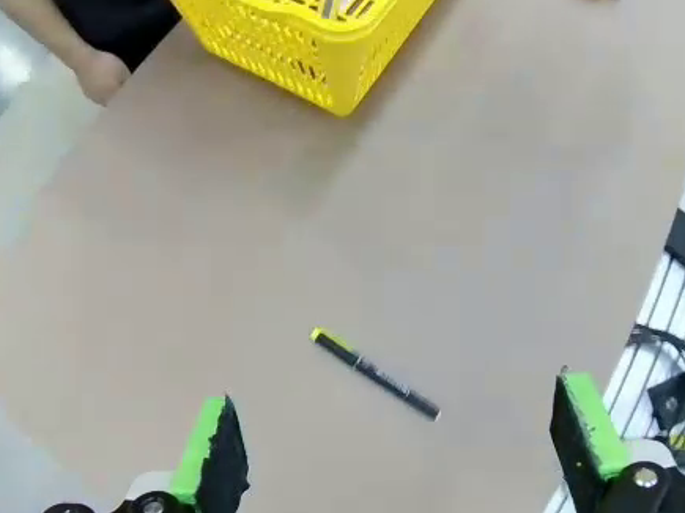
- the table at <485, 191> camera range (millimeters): 546
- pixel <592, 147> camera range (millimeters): 557
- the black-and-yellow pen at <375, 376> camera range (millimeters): 493
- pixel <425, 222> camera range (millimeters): 537
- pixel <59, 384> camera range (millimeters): 502
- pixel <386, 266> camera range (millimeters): 526
